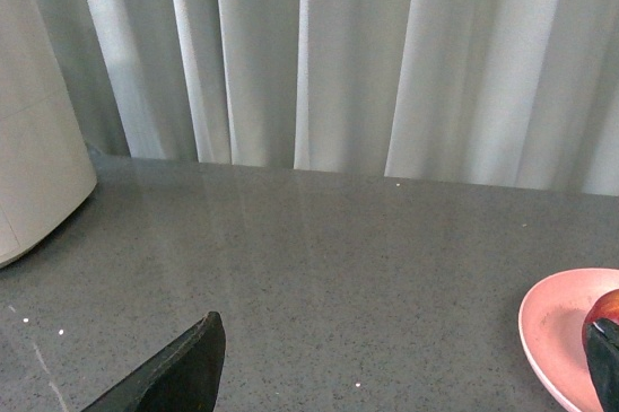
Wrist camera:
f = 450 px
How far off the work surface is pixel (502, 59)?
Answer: 0.191 m
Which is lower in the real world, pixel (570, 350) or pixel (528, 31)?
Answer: pixel (570, 350)
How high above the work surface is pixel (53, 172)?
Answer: 0.083 m
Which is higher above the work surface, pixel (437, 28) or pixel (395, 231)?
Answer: pixel (437, 28)
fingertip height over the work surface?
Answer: 0.242 m
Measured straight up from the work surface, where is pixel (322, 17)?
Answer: 0.242 m
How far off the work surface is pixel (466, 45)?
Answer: 0.207 m
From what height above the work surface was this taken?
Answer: 0.314 m
